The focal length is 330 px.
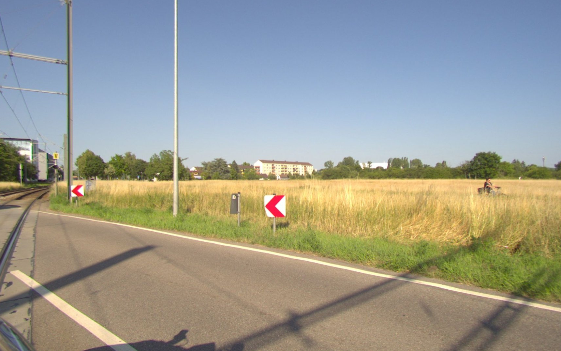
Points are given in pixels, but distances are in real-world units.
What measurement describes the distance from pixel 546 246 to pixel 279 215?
493 centimetres

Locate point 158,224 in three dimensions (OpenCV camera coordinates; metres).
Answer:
(-3.42, 1.35, 9.05)

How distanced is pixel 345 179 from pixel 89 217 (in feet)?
30.6

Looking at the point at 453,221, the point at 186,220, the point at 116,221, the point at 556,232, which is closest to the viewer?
the point at 556,232

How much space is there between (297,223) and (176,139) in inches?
192

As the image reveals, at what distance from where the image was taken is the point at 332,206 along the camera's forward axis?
27.6 ft

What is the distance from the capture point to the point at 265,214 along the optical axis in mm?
9253

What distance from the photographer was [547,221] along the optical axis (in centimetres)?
713

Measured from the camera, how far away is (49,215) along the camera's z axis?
1311 centimetres

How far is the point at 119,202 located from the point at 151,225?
21.9 ft

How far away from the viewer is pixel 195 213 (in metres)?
10.3

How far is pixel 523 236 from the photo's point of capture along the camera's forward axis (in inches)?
238

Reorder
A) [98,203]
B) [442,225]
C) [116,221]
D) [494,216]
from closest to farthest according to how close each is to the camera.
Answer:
[494,216]
[442,225]
[116,221]
[98,203]

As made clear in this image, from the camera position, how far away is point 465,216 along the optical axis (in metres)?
6.62

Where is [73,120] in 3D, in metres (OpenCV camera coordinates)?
(-11.00, -2.81, 17.03)

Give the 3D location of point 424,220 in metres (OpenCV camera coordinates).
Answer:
(3.31, 1.00, 7.53)

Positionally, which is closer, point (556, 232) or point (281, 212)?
point (556, 232)

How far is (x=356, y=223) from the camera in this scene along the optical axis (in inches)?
299

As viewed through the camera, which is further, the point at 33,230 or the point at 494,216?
the point at 33,230

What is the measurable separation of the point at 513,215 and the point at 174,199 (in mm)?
10139

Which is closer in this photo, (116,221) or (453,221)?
(453,221)

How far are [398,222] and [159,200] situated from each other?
934 centimetres

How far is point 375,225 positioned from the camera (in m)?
7.39
